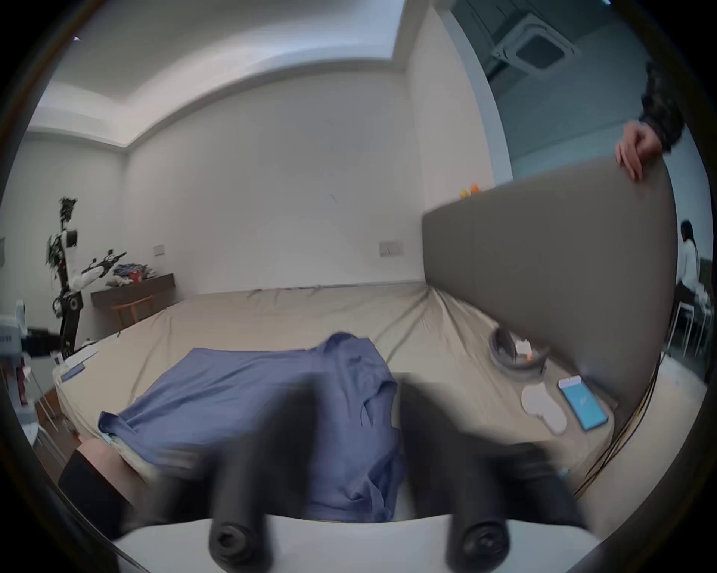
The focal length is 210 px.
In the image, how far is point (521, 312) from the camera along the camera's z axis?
1.711 ft

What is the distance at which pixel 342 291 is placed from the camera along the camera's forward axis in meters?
1.424

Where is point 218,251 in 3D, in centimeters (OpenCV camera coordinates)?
(-115.8, -28.9, 149.4)

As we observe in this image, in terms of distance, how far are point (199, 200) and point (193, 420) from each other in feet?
5.965

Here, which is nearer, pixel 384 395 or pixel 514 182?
pixel 384 395

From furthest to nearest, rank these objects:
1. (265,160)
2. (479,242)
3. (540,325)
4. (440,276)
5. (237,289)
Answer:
(237,289) → (265,160) → (440,276) → (479,242) → (540,325)

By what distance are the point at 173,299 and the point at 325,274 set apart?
1591 mm

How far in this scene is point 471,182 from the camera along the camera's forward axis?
82.3 cm

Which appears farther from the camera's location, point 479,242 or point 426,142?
point 426,142

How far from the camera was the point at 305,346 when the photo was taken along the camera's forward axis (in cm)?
68.6

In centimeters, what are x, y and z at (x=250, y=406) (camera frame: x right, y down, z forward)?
(-23.8, 26.4, 38.1)

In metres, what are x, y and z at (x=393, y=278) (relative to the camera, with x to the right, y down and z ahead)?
(0.257, -0.060, 1.553)

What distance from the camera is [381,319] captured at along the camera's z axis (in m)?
0.890

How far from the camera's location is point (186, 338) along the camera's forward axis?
0.712 m

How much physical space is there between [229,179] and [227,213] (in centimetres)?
29.6

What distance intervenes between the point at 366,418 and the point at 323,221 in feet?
4.443

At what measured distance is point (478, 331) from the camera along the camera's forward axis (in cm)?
68.4

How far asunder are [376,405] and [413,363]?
7.65 inches

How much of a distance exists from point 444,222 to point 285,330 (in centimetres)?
95.3

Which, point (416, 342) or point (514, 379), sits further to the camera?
point (416, 342)

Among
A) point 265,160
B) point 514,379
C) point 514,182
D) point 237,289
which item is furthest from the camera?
point 237,289

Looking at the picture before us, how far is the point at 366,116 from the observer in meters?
1.294

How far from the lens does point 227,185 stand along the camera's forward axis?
1.385 m
